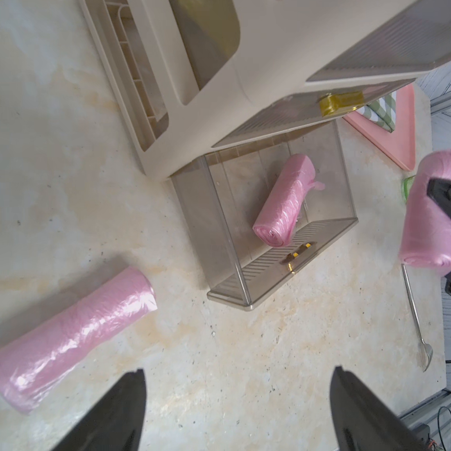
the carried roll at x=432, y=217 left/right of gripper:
right
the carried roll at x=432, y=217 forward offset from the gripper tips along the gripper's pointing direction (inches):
4.9
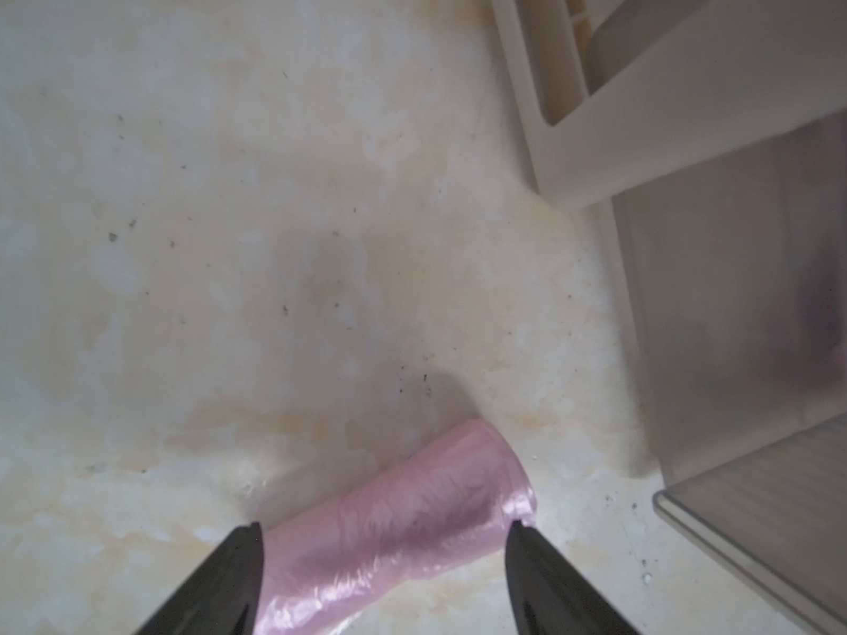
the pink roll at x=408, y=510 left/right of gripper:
right
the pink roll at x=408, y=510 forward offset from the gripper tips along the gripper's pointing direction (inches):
0.5
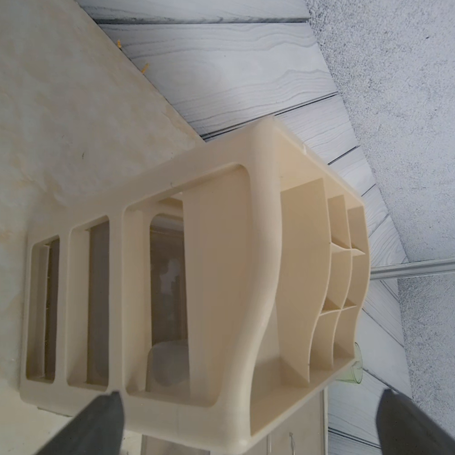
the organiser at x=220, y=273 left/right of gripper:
left
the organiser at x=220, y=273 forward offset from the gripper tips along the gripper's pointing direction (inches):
3.0
